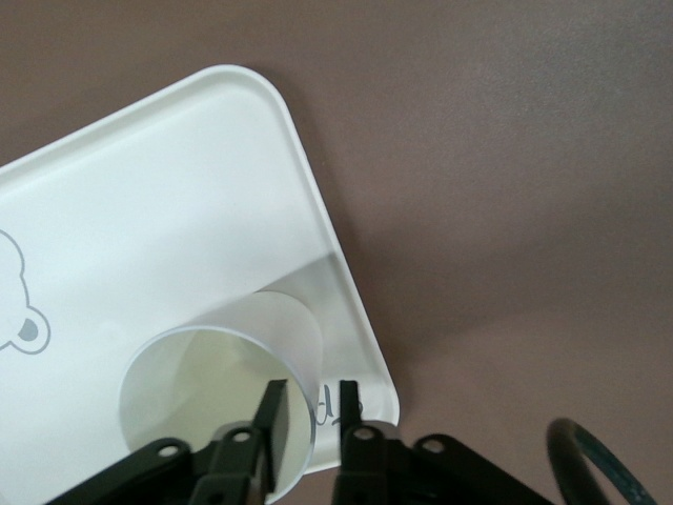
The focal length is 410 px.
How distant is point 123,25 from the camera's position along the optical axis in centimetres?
21.2

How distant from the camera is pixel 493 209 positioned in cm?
20.6

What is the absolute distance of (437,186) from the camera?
20.7cm

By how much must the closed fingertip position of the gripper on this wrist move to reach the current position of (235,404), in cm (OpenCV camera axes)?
(-4.1, 1.6, 4.0)

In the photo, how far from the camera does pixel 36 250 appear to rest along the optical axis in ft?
0.78

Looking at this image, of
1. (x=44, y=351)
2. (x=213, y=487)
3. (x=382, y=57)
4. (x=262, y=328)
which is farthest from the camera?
(x=44, y=351)

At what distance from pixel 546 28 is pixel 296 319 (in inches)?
7.05

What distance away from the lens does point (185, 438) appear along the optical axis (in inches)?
6.44

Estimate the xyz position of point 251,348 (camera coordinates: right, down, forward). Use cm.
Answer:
(-4.9, 5.3, 22.9)

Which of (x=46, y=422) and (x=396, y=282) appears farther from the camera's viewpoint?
(x=46, y=422)

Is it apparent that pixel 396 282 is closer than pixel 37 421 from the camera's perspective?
Yes

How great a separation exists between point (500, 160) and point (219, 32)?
15.7cm

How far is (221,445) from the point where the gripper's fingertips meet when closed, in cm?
5.5

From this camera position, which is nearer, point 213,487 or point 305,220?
point 213,487

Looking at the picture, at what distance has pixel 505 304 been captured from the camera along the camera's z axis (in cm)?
21.4

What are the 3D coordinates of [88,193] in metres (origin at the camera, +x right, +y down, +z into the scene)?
(-0.140, -0.034, 0.226)

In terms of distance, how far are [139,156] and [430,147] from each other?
154mm

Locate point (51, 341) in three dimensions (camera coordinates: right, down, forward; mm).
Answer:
(-177, 54, 247)

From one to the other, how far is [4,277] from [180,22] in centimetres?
18.3

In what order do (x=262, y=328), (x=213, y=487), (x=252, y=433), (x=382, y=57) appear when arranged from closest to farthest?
(x=213, y=487) → (x=252, y=433) → (x=262, y=328) → (x=382, y=57)

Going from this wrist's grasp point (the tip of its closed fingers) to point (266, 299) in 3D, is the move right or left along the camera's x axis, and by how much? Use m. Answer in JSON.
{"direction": "left", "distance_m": 0.025}

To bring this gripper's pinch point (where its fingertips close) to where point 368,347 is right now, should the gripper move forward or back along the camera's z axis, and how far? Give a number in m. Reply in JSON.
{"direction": "forward", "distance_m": 0.058}

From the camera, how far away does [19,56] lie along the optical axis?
0.22m

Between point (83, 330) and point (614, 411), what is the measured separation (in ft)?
1.00

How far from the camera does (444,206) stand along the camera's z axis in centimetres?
20.9

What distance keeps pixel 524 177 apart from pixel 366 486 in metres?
0.17

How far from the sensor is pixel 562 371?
0.710 feet
